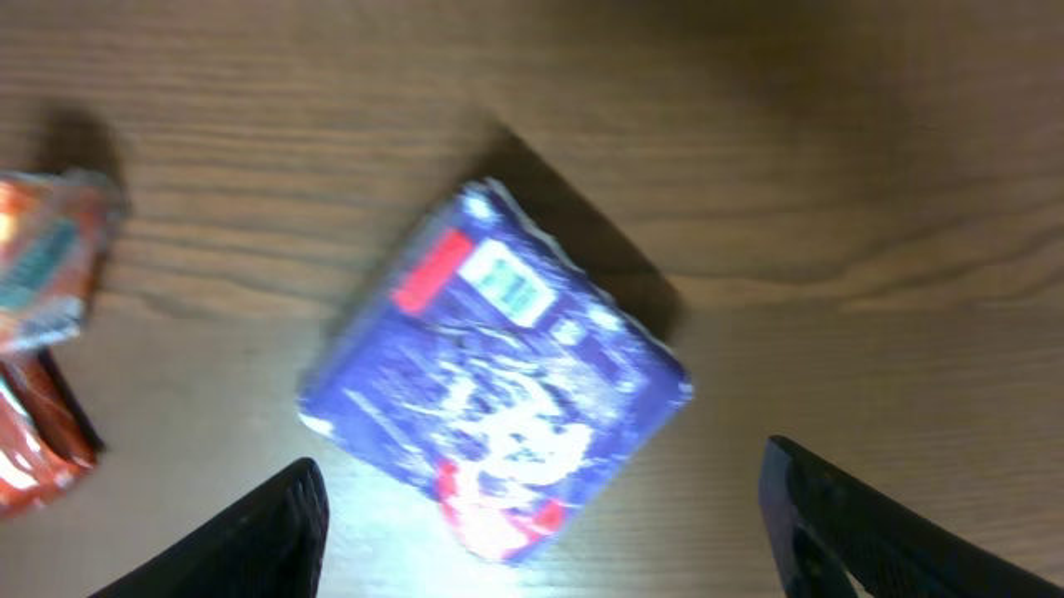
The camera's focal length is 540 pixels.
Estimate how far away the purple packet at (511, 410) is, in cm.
22.7
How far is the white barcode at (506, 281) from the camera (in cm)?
21.2
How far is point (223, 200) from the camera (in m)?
0.256
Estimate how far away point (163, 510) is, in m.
0.277
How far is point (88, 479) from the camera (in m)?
0.272
